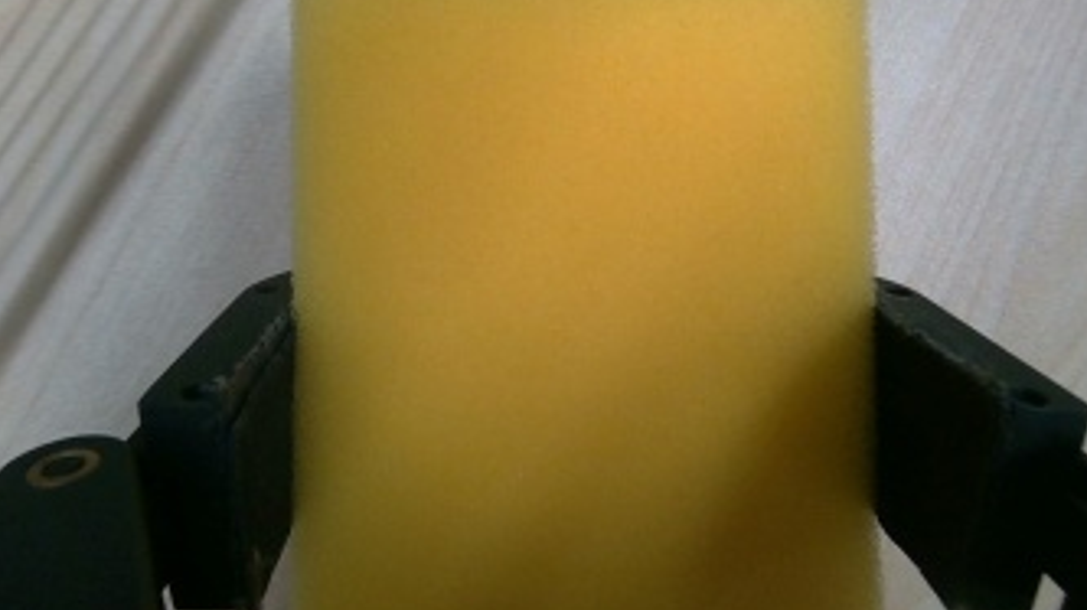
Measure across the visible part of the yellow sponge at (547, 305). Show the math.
True size ≈ 6.6 cm
Edge pixels: (295, 305), (869, 305)
Apparent size = 869 − 295 = 574 px
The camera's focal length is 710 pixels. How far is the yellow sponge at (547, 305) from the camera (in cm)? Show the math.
Depth = focal length × true size ÷ apparent size = 710 × 6.6 ÷ 574 = 8.2 cm
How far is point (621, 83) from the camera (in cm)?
7.5
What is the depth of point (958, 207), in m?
0.123
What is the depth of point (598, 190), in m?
0.075
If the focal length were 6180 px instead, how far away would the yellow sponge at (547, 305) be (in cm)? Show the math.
Depth = focal length × true size ÷ apparent size = 6180 × 6.6 ÷ 574 = 71.1 cm
